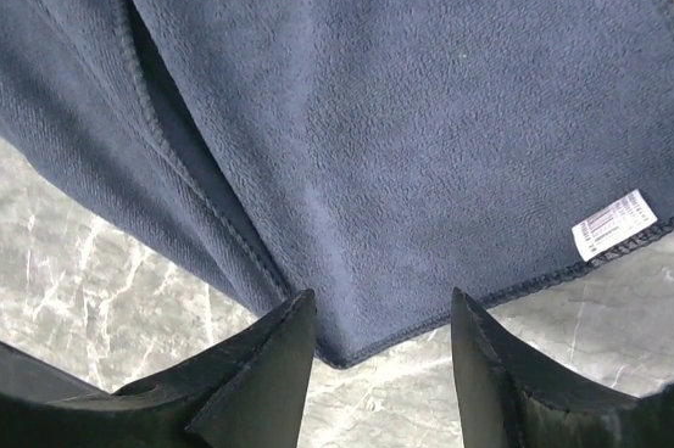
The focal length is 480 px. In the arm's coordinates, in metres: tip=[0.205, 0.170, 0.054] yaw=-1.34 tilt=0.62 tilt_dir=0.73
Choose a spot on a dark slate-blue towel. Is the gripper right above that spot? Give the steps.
Dark slate-blue towel: at (425, 112)
Where the gripper would land: (422, 254)
Error right in the picture: about 0.000 m
Error up in the picture: about 0.054 m
Picture right, in the arm's axes = (cos(yaw), sin(yaw)) = (cos(-1.34), sin(-1.34)) = (0.229, -0.973)
Picture up, in the arm's axes = (-sin(yaw), cos(yaw)) = (0.973, 0.229)
Move = error right * picture right + error up * picture up = 0.000 * (0.229, -0.973) + 0.054 * (0.973, 0.229) = (0.053, 0.012) m
Target = tip + move = (0.205, 0.170) + (0.053, 0.012) = (0.258, 0.182) m
Distance to move = sqrt(0.053^2 + 0.012^2) = 0.054 m
Lined up (within 0.02 m)? 0.054 >= 0.02, so no
